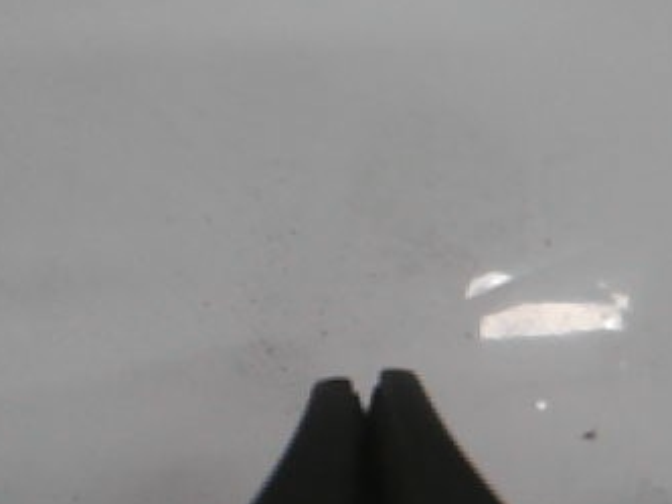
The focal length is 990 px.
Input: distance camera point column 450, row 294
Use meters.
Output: Maybe 0.16 meters.
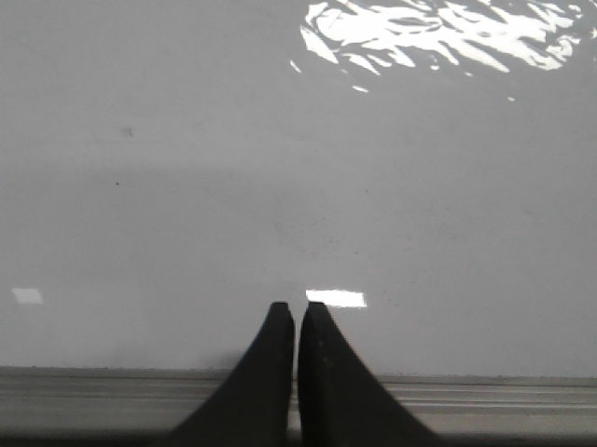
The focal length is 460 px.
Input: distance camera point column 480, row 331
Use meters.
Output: Maybe 0.15 meters.
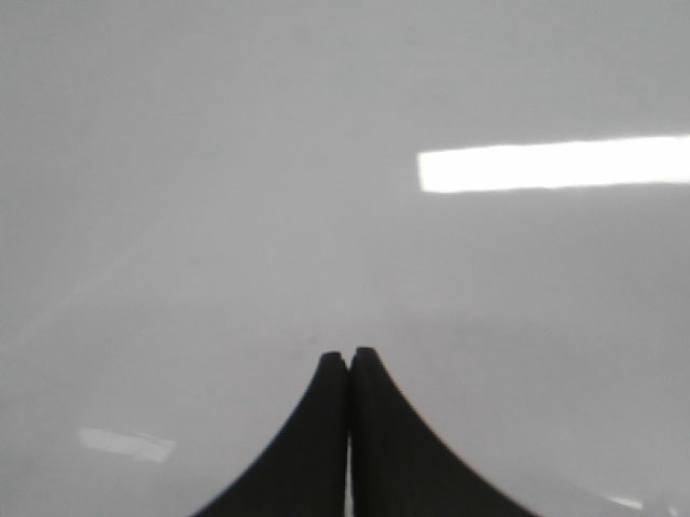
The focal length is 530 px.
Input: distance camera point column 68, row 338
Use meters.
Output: Maybe 0.25 meters.
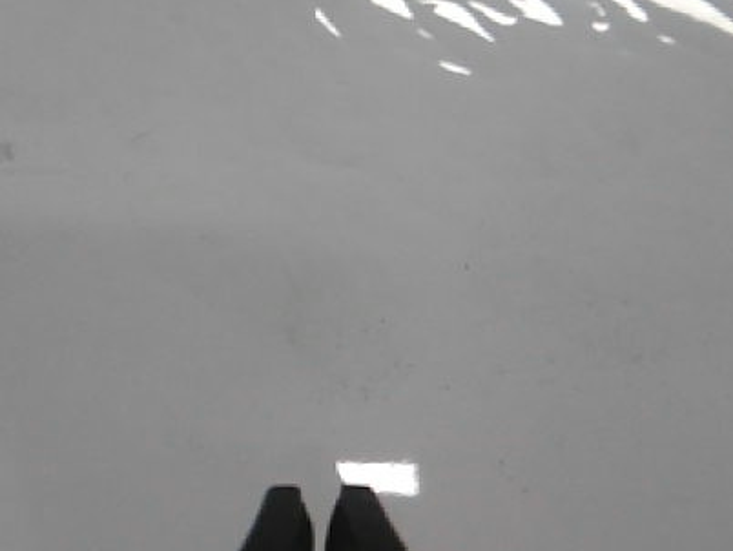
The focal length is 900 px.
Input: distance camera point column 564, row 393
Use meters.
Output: Maybe 0.15 meters.
